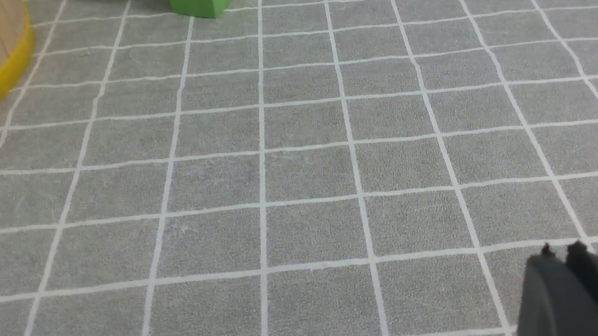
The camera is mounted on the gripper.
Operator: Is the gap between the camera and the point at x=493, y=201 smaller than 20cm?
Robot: no
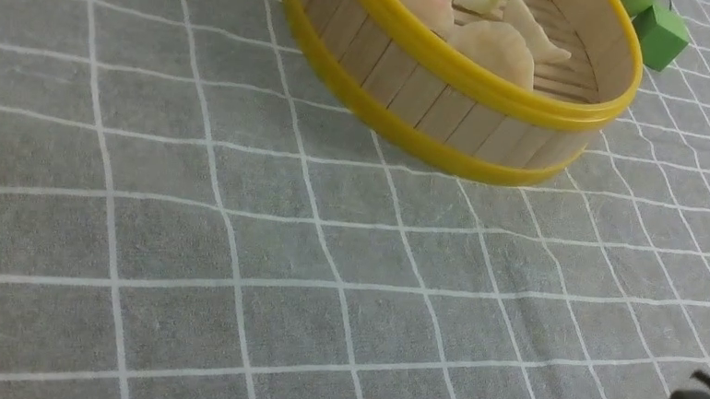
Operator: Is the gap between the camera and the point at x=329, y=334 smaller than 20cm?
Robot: no
